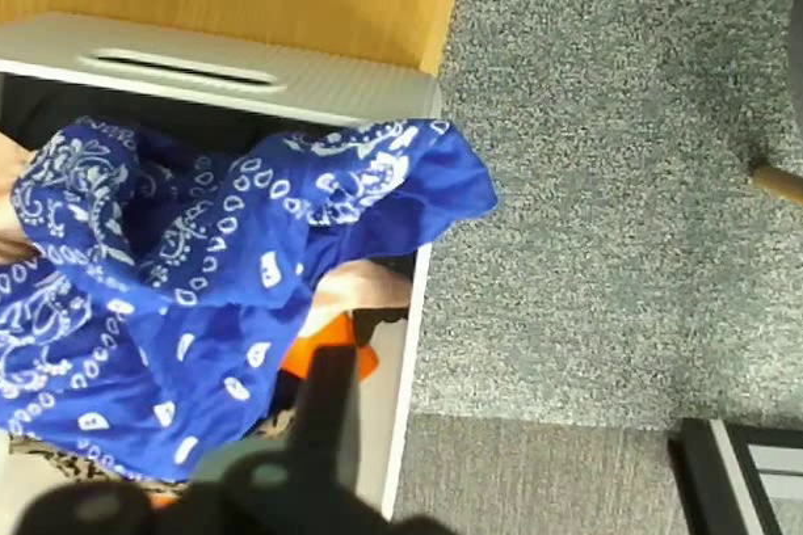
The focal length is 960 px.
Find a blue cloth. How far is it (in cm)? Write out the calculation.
Location: (104, 344)
Edges: (51, 140), (268, 403)
Apparent span = √((268 − 51)² + (403 − 140)²) = 341 px
True span ≈ 19.0 cm
Distance from the camera = focal length × true span / apparent span = 960 × 19.0 / 341 = 53.5 cm
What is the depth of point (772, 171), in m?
1.27
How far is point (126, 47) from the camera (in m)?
0.53
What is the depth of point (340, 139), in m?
0.44
